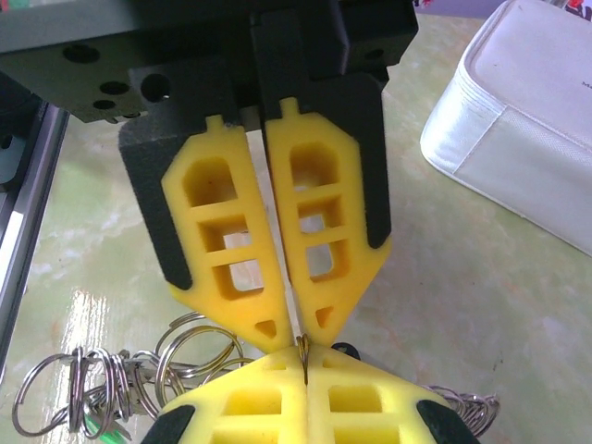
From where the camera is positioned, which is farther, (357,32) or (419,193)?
(419,193)

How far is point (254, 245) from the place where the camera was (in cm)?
8.3

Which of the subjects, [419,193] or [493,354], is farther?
[419,193]

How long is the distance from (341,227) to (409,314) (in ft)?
0.724

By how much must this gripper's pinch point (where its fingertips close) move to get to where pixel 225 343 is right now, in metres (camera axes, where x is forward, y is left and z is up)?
(0.153, 0.052, -0.046)

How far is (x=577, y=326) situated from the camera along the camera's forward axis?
296 millimetres

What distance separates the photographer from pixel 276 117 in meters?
0.076

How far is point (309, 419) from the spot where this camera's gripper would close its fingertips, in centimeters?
3.4

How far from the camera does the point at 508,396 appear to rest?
0.256 m

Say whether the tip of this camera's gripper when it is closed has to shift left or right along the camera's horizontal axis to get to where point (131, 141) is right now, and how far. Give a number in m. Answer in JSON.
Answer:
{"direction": "left", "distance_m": 0.036}

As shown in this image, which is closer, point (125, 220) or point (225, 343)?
point (225, 343)

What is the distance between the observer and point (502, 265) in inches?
12.48

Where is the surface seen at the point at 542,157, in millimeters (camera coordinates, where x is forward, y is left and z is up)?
(298, -204, 54)

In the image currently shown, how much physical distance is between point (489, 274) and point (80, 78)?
324 mm

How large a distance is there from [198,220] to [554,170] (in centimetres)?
32.6

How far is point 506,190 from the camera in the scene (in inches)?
13.23

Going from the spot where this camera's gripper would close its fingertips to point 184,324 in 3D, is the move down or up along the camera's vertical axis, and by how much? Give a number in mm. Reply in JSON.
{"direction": "down", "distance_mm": 33}

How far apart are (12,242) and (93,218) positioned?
0.056 metres

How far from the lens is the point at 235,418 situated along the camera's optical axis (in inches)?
2.37

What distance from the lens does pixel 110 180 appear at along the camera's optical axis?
0.302m

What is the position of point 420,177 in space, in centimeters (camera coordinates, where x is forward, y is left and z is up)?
(36.0, -12.2, 4.5)

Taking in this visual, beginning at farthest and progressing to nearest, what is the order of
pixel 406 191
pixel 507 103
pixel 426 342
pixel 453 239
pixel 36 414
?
1. pixel 406 191
2. pixel 453 239
3. pixel 507 103
4. pixel 426 342
5. pixel 36 414

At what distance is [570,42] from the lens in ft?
1.181

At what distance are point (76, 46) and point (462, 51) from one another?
1.821 ft

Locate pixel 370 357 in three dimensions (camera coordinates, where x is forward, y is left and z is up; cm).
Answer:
(25.7, -5.1, -9.6)

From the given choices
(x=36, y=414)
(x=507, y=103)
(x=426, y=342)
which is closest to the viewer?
(x=36, y=414)

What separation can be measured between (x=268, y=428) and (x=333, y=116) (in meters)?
0.061
